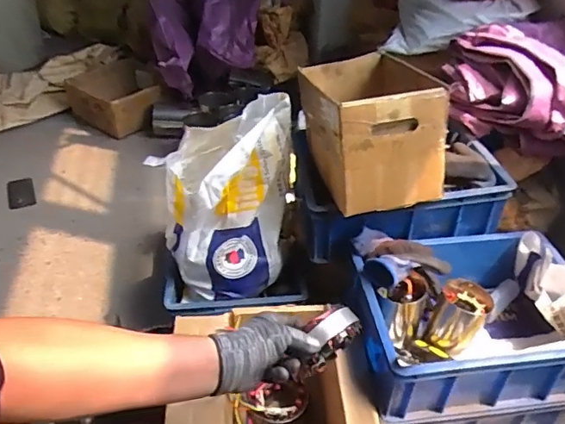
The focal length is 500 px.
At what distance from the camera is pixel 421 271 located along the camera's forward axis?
3.032 feet

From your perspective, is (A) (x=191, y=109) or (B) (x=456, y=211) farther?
(A) (x=191, y=109)

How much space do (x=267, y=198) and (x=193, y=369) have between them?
469mm

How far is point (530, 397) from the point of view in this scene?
855 mm

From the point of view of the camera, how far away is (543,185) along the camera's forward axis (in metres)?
1.197

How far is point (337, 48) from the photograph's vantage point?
179.6 centimetres

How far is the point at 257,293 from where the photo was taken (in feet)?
3.399

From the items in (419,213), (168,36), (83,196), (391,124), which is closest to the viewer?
(391,124)

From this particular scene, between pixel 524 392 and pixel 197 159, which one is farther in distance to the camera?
pixel 197 159

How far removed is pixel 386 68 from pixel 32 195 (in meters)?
1.083

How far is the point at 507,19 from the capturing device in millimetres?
1256

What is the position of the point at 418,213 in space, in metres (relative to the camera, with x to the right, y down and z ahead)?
(0.255, 0.002, 0.943)

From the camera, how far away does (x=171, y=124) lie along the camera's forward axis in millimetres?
1733

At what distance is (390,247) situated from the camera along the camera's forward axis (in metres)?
0.925

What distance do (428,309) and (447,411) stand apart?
18.8 centimetres

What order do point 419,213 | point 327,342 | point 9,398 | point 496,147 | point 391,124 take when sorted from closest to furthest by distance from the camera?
1. point 9,398
2. point 327,342
3. point 391,124
4. point 419,213
5. point 496,147

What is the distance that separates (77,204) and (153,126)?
0.412 meters

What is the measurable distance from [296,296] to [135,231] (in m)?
0.540

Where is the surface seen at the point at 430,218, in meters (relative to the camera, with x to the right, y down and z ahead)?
(0.282, 0.012, 0.958)

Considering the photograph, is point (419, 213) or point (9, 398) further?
point (419, 213)

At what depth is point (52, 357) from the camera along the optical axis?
1.620 ft

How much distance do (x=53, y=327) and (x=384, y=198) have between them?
56.0 centimetres

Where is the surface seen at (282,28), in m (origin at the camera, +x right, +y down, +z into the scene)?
(0.002, -0.637, 1.756)
